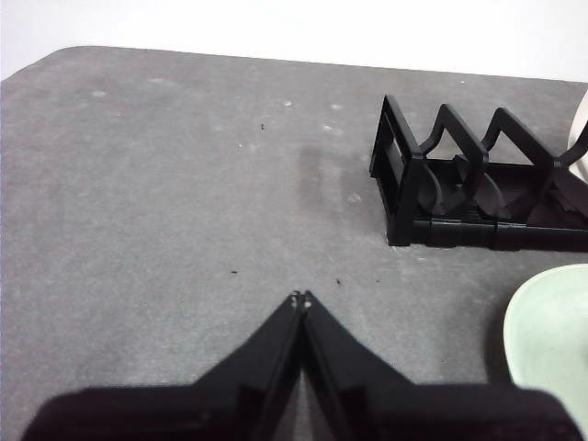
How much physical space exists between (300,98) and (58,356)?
17.30 inches

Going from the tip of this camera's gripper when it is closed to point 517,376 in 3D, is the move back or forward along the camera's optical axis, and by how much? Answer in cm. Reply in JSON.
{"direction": "forward", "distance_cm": 9.2}

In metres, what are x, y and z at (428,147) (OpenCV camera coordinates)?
(0.122, -0.070, 0.398)

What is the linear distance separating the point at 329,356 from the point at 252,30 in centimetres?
69.3

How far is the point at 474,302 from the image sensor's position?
0.942ft

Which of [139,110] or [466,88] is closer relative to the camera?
[139,110]

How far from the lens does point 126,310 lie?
262 millimetres

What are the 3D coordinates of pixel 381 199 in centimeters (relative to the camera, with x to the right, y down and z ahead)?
(7.4, -2.0, 38.2)

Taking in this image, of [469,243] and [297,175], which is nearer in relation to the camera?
[469,243]

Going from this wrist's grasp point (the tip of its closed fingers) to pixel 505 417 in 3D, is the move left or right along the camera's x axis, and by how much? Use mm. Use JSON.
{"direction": "right", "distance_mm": 24}

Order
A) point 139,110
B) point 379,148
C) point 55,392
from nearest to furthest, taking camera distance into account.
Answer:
point 55,392 < point 379,148 < point 139,110

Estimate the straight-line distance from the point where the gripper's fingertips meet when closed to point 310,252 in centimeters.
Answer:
19.5

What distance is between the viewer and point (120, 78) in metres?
0.584

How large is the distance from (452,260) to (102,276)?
253 millimetres

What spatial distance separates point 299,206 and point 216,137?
15.5 cm

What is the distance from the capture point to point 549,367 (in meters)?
0.245

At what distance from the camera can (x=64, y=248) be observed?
0.989ft

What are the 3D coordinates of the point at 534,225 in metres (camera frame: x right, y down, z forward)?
(0.184, 0.004, 0.332)

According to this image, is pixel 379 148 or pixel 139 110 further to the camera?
pixel 139 110

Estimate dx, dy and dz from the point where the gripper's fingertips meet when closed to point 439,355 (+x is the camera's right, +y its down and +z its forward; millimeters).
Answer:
(82, 51, 128)

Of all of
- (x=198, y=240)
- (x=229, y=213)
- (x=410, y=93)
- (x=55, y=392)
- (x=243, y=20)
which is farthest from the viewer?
(x=243, y=20)

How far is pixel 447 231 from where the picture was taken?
32.8 cm

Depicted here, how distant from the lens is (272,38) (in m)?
0.693

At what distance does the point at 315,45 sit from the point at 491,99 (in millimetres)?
292

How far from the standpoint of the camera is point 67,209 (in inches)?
13.34

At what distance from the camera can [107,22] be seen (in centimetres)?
68.0

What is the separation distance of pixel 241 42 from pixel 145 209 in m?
0.456
